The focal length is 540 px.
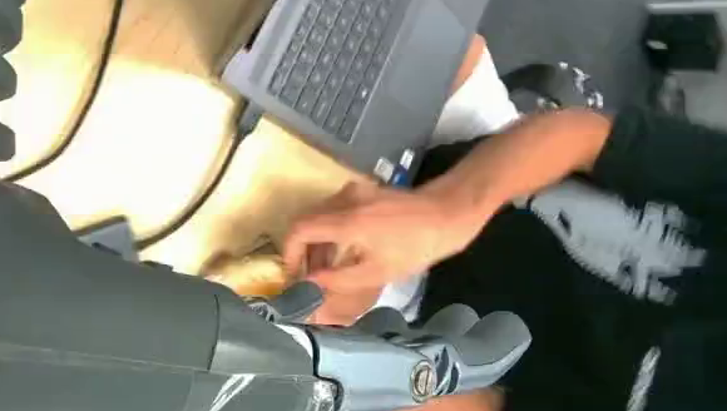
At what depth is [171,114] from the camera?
0.430 metres

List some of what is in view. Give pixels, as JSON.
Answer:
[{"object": "card", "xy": [251, 276]}]

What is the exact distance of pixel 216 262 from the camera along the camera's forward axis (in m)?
0.485

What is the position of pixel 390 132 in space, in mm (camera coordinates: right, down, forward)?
(29, -78, 567)

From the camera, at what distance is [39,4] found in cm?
35.3

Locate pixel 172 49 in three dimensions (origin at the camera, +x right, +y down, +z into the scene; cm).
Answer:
(-14.7, -12.1, 41.8)

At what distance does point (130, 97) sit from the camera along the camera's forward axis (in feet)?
1.333

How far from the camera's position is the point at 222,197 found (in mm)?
475

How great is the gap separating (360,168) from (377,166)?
2.3 centimetres

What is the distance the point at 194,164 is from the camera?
17.78 inches

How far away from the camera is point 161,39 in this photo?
16.15 inches

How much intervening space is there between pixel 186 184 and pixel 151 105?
0.230 feet

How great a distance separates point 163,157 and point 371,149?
20.9 centimetres

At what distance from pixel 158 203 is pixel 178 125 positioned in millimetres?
64

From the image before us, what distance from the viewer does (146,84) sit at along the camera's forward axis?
41.1 cm
